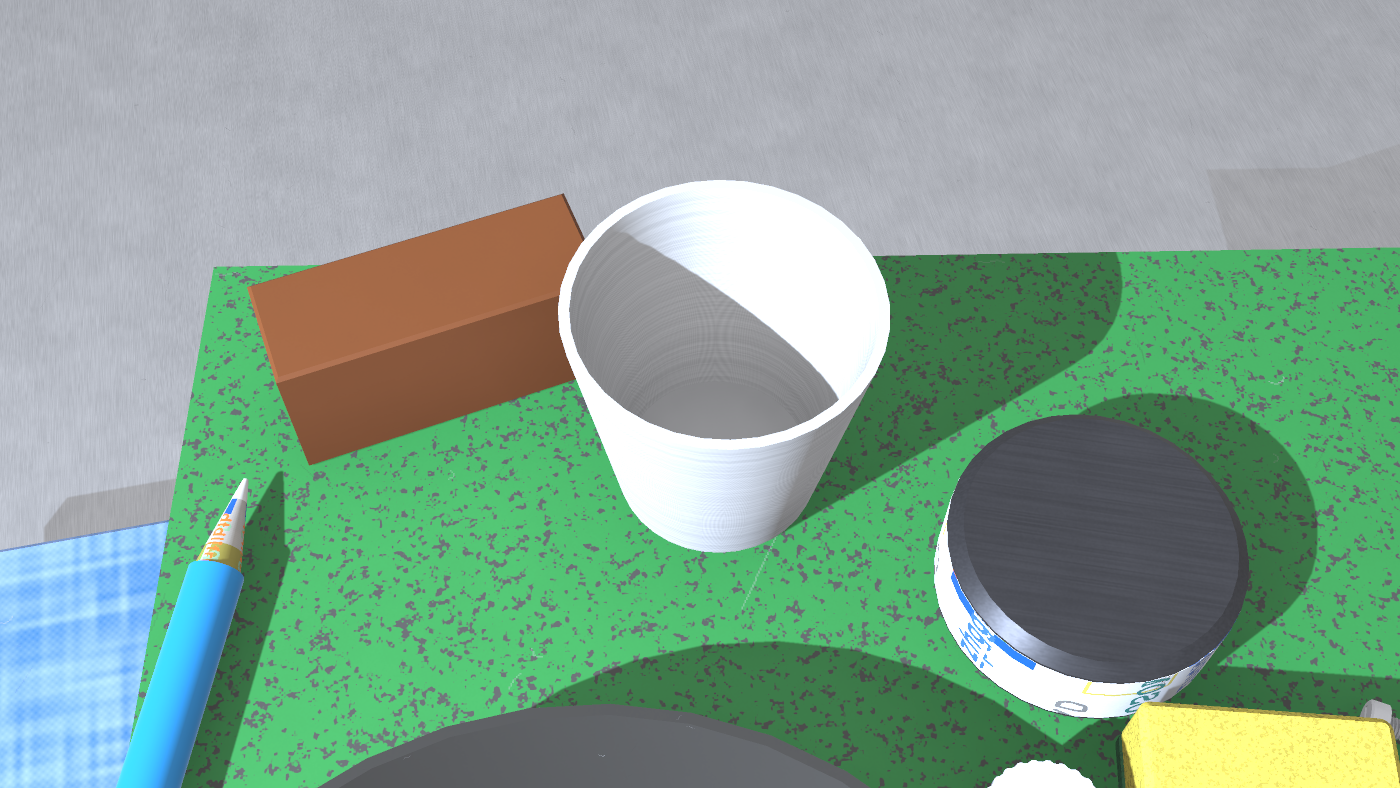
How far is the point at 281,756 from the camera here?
0.43 m

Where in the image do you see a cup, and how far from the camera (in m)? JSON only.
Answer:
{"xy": [722, 353], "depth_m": 0.483}

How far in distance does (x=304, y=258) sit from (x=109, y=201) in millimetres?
224

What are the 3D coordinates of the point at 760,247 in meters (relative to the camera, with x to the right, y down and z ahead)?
(0.018, -0.043, 0.448)

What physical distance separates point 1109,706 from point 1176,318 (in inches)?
5.94

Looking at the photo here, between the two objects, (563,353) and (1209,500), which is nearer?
(1209,500)

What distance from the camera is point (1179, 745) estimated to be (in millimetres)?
404

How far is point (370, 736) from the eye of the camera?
0.43m

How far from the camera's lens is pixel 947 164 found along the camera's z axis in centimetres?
162.8

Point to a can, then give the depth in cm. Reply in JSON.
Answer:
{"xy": [1089, 565], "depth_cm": 42.5}

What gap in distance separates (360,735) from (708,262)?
0.17 m

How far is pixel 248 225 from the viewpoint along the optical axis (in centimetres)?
157.0

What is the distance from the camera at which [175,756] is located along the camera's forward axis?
0.41m

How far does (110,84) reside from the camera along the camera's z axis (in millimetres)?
1674

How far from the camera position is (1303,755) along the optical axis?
0.40 metres

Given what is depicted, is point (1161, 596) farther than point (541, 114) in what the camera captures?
No

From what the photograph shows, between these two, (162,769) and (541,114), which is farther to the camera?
(541,114)

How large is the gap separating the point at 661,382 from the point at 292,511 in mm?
121

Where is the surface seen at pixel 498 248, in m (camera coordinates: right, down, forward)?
(-0.061, -0.044, 0.464)
